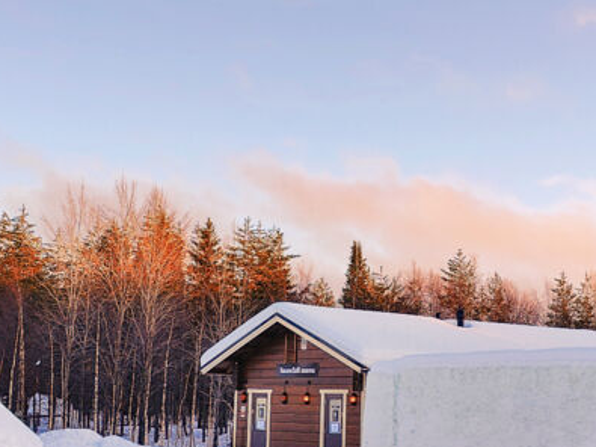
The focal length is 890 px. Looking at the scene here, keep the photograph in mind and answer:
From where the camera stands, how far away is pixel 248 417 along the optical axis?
83.2 ft

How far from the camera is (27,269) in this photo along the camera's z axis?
4353 cm

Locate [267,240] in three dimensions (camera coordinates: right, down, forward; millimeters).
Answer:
(-1611, 1011, 50760)

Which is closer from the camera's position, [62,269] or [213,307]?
[62,269]

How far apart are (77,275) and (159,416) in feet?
28.2

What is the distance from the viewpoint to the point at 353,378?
2212cm

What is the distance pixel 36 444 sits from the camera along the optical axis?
470 inches

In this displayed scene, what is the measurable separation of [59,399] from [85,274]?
20.7m

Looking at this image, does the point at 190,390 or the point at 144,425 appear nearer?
the point at 144,425

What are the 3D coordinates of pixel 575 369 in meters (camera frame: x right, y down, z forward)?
(4.32, 2.27, 13.47)

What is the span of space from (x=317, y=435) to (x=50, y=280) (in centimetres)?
2590

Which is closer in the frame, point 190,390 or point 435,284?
point 190,390

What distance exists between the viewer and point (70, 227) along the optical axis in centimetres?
3745

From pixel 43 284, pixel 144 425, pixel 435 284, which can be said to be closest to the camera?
pixel 144 425

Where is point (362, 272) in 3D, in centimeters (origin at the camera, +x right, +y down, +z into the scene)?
(409, 307, 5514)

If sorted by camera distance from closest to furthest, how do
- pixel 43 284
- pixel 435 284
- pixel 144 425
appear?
pixel 144 425, pixel 43 284, pixel 435 284

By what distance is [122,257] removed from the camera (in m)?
37.5

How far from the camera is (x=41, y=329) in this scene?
143 feet

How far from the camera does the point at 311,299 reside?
5435cm

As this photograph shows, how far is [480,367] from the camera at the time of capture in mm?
15013

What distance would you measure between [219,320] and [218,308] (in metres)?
1.84

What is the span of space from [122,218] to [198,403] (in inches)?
542

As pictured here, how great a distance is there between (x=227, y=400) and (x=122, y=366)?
254 inches
